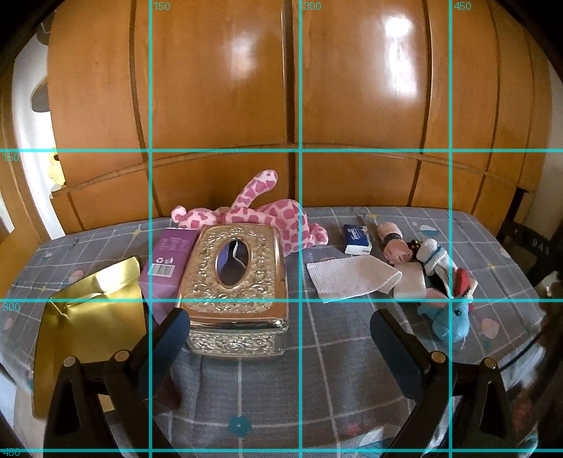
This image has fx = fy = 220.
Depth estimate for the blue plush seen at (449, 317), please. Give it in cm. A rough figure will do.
Its depth is about 23 centimeters.

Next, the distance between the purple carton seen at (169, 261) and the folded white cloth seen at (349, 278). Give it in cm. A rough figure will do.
Estimated: 29 centimeters.

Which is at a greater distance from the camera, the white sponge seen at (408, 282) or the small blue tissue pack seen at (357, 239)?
Probably the small blue tissue pack.

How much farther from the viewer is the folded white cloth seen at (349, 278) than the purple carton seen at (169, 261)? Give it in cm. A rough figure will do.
The folded white cloth seen at (349, 278) is farther by 10 centimeters.

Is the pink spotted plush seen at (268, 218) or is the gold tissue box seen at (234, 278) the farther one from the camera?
My answer is the pink spotted plush.

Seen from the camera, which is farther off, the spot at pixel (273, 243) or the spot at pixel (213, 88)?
The spot at pixel (213, 88) sits farther back.

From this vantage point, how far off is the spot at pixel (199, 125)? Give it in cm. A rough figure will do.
Roughly 43 centimeters from the viewpoint.

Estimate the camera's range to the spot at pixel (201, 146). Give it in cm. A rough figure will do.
Close to 46 centimeters.

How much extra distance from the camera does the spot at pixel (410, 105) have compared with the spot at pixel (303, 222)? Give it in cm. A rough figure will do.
I'd say 7 centimeters.

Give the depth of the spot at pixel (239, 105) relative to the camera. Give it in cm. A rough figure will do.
It's roughly 41 centimeters from the lens.

